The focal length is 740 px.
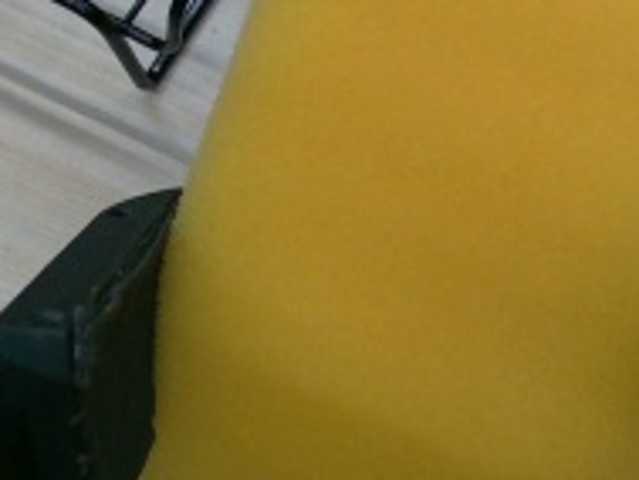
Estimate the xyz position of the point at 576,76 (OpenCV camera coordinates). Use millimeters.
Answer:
(31, -19, 84)

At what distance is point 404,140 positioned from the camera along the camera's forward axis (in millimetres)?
86

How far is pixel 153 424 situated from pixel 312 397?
0.019 metres

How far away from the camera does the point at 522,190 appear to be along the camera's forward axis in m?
0.084

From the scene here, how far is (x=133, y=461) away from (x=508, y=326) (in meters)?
0.044

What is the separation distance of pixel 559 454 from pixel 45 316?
5.7cm

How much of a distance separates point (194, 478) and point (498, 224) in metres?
0.046

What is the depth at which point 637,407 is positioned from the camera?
8.3cm

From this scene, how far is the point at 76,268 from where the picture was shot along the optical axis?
7.7 cm

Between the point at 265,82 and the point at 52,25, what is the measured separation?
0.491 feet

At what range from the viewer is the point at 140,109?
0.678 ft

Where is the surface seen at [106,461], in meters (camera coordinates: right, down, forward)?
(-0.020, 0.021, 0.074)

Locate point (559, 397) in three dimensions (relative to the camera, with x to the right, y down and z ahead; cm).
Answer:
(2.7, 1.8, 8.3)

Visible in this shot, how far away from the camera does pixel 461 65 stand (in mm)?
85

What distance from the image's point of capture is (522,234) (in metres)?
0.084

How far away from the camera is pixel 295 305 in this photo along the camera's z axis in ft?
0.283

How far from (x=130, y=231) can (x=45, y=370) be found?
0.88 inches

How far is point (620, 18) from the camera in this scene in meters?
0.084
